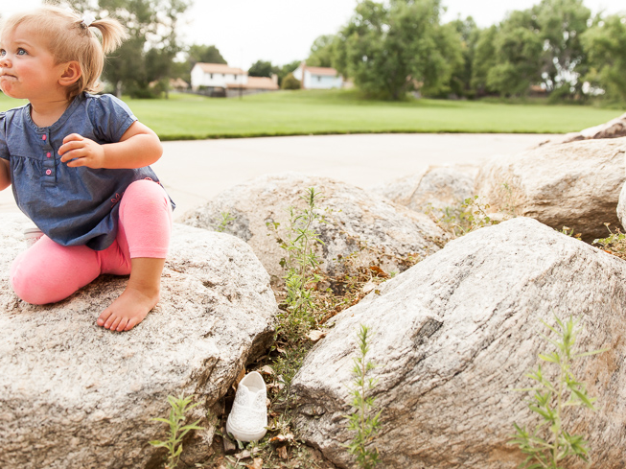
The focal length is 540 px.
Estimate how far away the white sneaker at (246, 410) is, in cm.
198.9
